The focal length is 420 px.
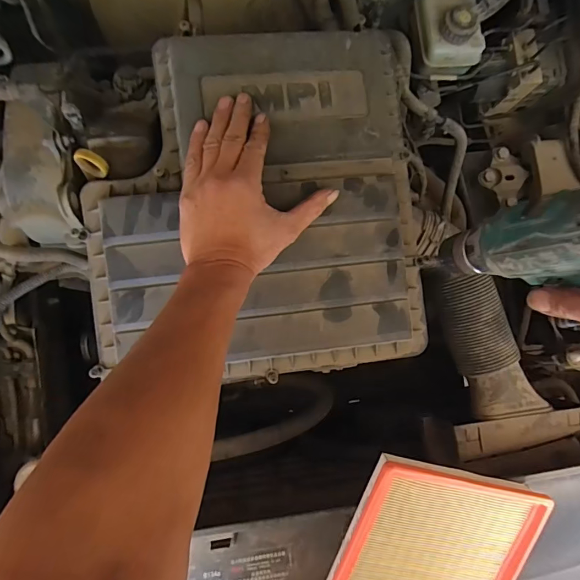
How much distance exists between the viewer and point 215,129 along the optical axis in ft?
1.283

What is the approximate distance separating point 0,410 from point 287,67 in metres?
0.678

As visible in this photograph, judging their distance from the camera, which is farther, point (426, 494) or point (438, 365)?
point (438, 365)

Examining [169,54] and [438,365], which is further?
[438,365]

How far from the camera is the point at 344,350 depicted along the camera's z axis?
445 millimetres

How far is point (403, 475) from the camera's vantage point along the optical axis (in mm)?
399

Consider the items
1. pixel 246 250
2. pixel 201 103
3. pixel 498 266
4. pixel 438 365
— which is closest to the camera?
pixel 498 266

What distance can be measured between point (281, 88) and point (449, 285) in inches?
11.54

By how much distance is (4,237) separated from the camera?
464mm

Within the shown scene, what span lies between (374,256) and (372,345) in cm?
9.6

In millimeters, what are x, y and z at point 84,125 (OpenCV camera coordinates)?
(-216, -173, 436)

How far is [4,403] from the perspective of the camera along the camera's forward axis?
675 millimetres

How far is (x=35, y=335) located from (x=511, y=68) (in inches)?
34.79

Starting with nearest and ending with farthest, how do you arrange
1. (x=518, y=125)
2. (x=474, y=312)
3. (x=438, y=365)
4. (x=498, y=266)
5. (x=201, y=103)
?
(x=498, y=266) → (x=201, y=103) → (x=474, y=312) → (x=438, y=365) → (x=518, y=125)

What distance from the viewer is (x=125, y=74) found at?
49.7 centimetres

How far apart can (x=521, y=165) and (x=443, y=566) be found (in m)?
0.632

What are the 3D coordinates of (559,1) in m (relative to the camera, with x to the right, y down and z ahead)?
(0.427, -0.455, 0.656)

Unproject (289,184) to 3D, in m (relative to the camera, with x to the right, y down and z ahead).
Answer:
(0.000, -0.106, 0.415)

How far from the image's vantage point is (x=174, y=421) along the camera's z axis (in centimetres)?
23.0

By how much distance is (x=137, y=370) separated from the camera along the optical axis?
25.1 centimetres

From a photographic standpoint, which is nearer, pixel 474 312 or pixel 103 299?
pixel 103 299

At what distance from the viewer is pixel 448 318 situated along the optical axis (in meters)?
0.515

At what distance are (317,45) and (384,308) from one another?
27.6 centimetres
